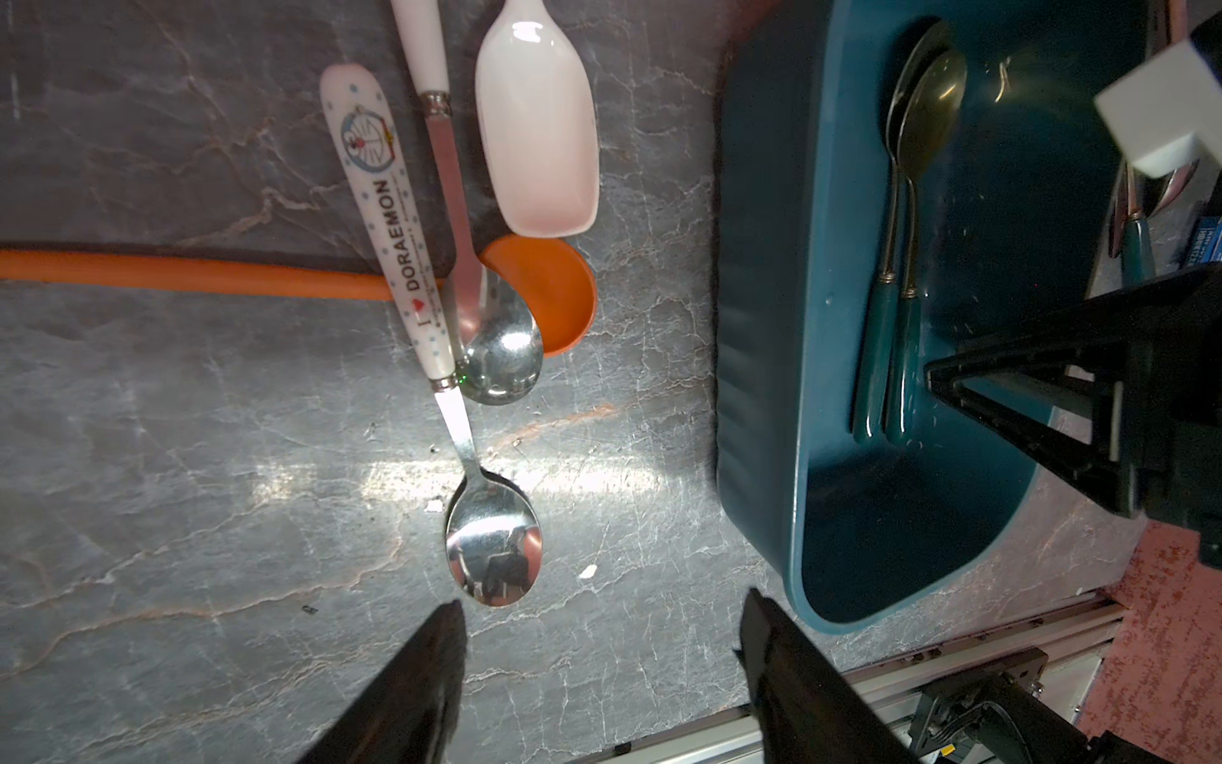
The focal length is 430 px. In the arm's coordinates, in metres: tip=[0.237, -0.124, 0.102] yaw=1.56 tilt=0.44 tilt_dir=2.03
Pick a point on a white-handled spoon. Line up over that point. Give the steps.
White-handled spoon: pixel (405, 264)
Spot straight below the gripper: (520, 453)
Error right in the image ≈ -0.034 m
Error up in the image ≈ 0.071 m
Image right, in the arm's axes = (cos(yaw), sin(yaw)) = (cos(1.56), sin(1.56)) = (0.011, 1.000)
Image up, in the arm's axes = (-sin(yaw), cos(yaw)) = (-1.000, 0.011)
Move = error right · image right + error up · image up = -0.034 · (0.011, 1.000) + 0.071 · (-1.000, 0.011) = (-0.071, -0.033) m
Target = tip + move = (0.237, -0.124) + (-0.071, -0.033) = (0.166, -0.157) m
Length of the move = √((-0.071)² + (-0.033)²) = 0.078 m
Lined up before moving (within 0.02 m)? 0.078 ≥ 0.02, so no
